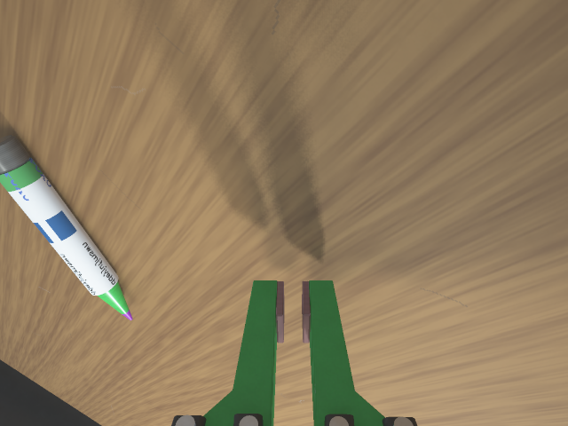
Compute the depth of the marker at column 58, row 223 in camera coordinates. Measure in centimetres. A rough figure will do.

Around 17 cm.

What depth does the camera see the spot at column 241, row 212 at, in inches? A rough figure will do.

The camera is 5 in from the spot at column 241, row 212.

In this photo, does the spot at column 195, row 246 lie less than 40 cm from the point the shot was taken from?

yes

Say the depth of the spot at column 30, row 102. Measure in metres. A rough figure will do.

0.14 m.

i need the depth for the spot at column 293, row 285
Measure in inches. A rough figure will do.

The camera is 6 in from the spot at column 293, row 285.

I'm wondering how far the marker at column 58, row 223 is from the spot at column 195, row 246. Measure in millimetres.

Straight line: 67 mm.

